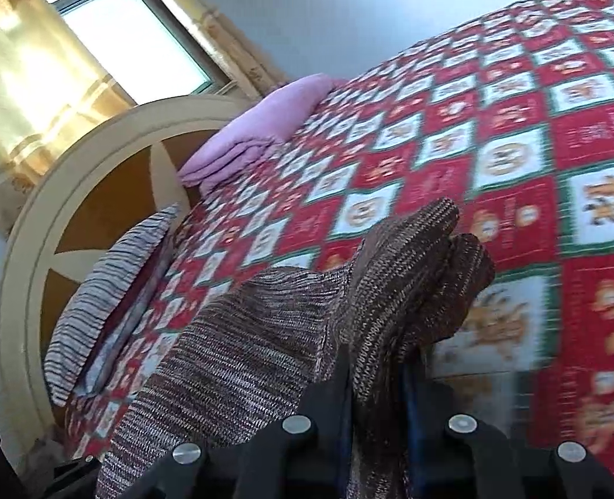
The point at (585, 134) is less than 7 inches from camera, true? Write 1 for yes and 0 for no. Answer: 0
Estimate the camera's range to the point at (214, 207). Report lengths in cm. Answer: 108.2 centimeters
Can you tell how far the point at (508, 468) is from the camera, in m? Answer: 0.052 meters
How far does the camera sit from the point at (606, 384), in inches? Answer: 4.7 inches
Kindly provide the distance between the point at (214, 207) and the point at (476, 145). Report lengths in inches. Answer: 34.2 inches
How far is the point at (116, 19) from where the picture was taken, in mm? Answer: 1373 millimeters
